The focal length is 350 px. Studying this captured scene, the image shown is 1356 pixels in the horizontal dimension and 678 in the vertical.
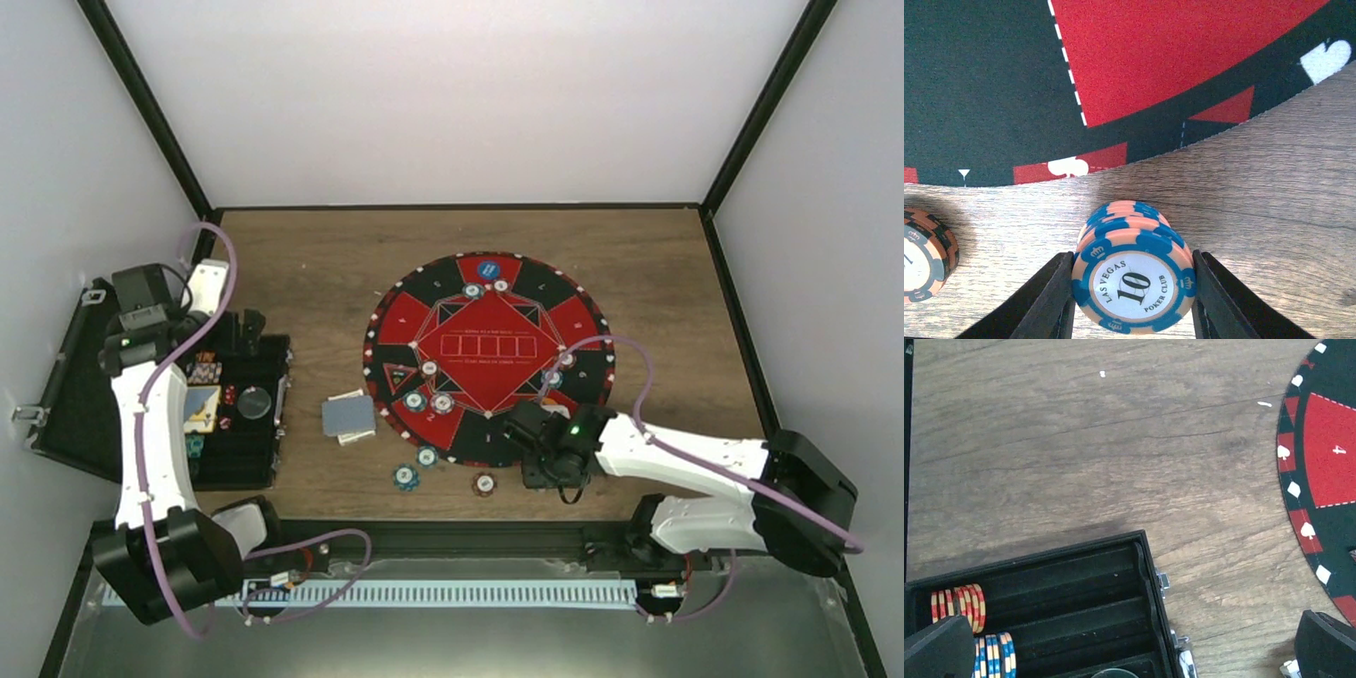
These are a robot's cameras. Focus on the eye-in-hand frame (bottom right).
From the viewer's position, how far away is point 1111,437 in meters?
0.366

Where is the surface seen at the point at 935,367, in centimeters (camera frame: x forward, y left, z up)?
(40.2, 22.5, 16.4)

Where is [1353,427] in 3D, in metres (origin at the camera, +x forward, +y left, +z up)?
(0.363, -0.236, 0.086)

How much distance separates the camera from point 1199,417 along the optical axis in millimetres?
372

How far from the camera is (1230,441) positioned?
36.2 centimetres

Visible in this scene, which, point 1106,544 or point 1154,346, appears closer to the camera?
point 1106,544

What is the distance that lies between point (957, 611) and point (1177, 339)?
365mm

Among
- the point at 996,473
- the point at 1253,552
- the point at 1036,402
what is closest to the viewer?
the point at 1253,552

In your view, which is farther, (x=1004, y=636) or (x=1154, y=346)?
(x=1154, y=346)

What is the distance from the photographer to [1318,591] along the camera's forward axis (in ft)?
1.015

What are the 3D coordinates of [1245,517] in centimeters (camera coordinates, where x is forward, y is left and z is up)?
(33.4, -11.0, -0.9)

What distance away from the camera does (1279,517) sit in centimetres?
33.3

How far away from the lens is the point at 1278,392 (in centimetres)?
38.0

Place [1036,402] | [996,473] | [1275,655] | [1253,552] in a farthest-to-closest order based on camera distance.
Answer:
[1036,402] → [996,473] → [1253,552] → [1275,655]

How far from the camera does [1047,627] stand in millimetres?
289

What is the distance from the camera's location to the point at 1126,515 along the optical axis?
0.337 metres

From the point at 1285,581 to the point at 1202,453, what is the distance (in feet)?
0.478

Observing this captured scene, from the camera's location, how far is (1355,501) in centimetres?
33.5

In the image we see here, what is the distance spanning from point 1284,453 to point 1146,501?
15.0 centimetres

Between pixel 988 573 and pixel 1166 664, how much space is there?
16.2 cm

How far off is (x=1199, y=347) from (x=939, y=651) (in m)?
0.411

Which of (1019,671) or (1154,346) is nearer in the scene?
(1019,671)

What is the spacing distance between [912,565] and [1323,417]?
43.8 cm
